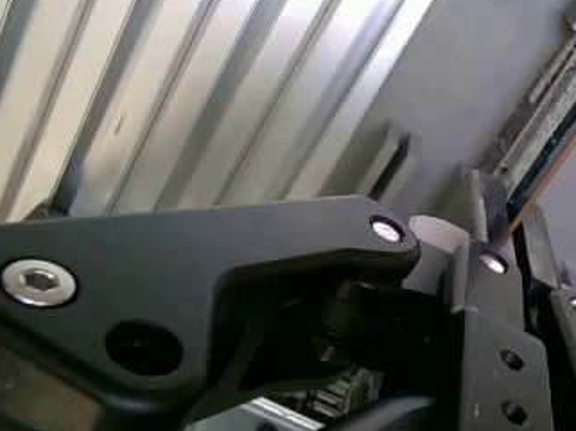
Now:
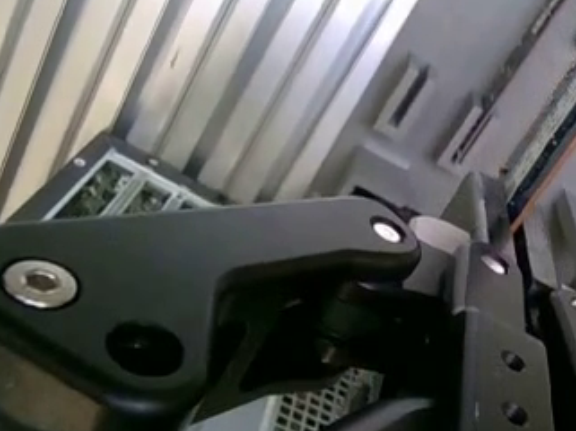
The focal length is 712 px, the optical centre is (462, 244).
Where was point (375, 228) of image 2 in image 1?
on the gripper
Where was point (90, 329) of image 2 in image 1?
on the gripper
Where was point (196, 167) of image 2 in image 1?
hidden
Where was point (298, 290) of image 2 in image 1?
on the gripper
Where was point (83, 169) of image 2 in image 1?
hidden
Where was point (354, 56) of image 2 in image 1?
[325, 123]
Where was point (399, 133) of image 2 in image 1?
hidden
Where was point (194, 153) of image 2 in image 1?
hidden
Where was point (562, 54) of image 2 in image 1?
hidden
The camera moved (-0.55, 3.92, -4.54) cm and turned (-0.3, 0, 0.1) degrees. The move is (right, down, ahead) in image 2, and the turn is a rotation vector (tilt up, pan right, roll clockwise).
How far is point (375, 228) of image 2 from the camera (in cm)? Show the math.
Match in image 1: it moves with the camera, so can't triangulate
Depth ≈ 10.8 cm
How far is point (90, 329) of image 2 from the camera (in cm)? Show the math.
Match in image 1: it moves with the camera, so can't triangulate
Depth ≈ 6.4 cm
